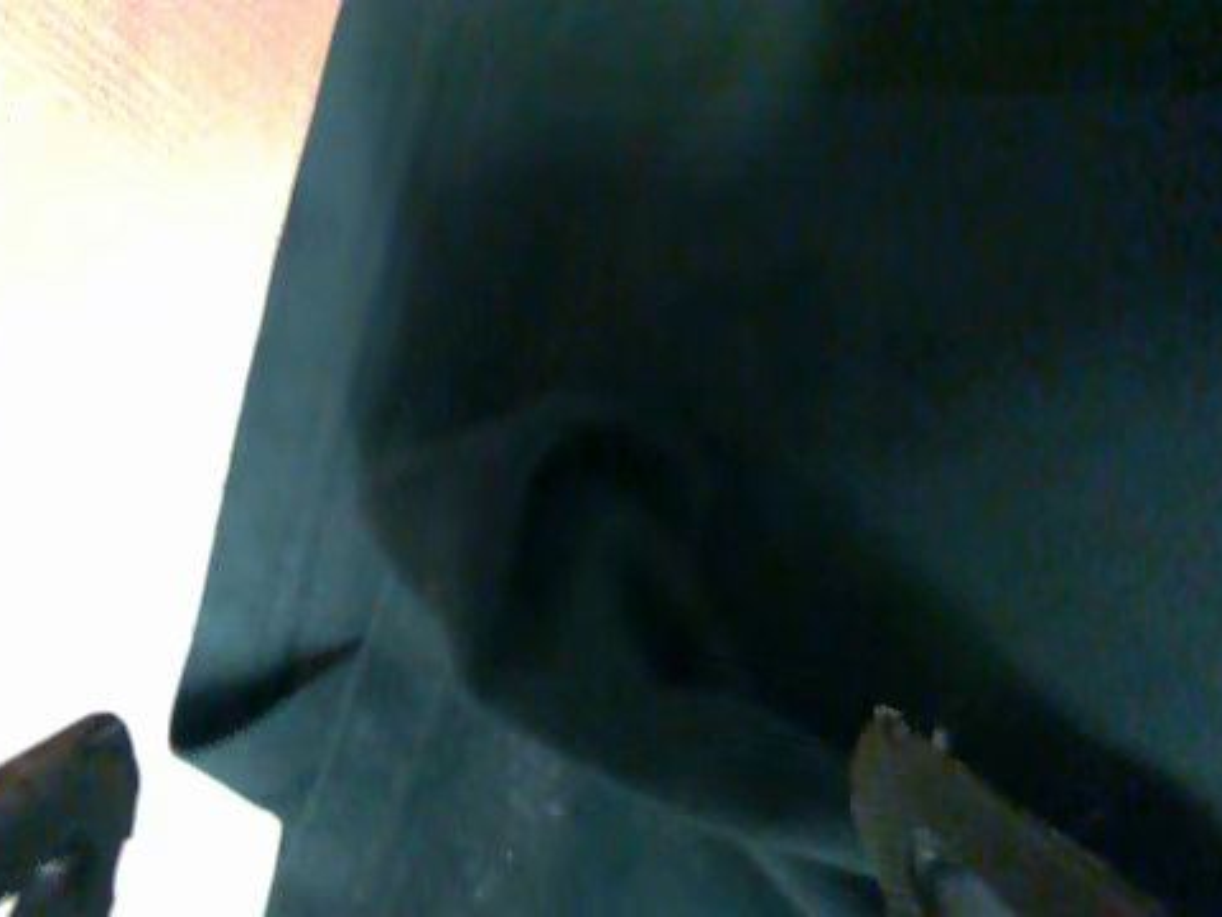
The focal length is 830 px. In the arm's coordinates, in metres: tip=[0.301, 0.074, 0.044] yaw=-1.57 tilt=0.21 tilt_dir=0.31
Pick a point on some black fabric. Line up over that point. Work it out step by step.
Black fabric: at (775, 424)
Where the gripper would land: (514, 572)
Error right in the picture: about 0.042 m
Error up in the picture: about 0.028 m
Picture right, in the arm's axes = (cos(yaw), sin(yaw)) = (cos(-1.57), sin(-1.57)) = (0.001, -1.000)
Picture up, in the arm's axes = (-sin(yaw), cos(yaw)) = (1.000, 0.001)
Move = error right * picture right + error up * picture up = 0.042 * (0.001, -1.000) + 0.028 * (1.000, 0.001) = (0.028, -0.042) m
Goal = tip + move = (0.301, 0.074) + (0.028, -0.042) = (0.329, 0.032) m
Distance to move = sqrt(0.028^2 + (-0.042)^2) = 0.050 m
Lined up before the move (within 0.02 m)? 0.050 >= 0.02, so no
